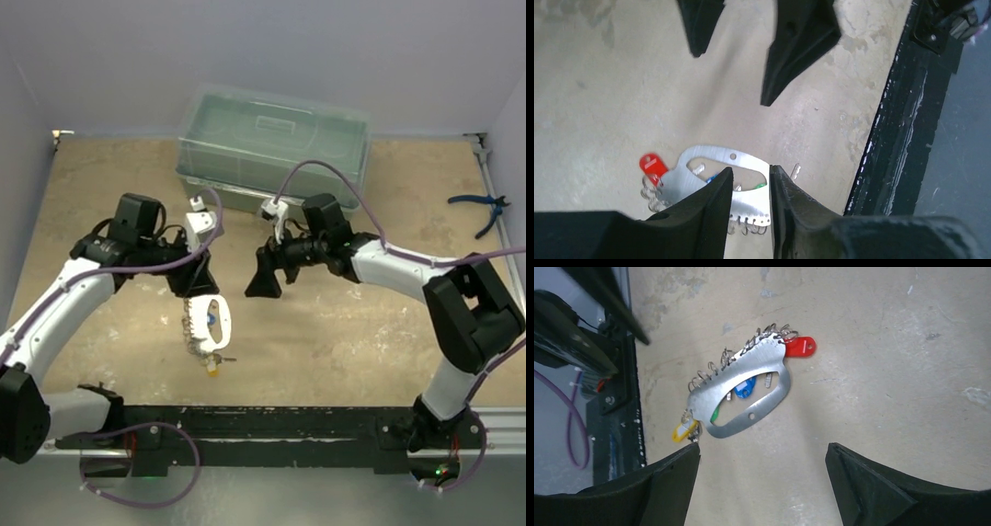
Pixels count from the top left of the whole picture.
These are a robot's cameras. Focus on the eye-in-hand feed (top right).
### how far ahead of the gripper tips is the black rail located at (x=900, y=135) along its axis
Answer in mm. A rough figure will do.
about 159mm

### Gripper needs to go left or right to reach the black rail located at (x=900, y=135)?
right

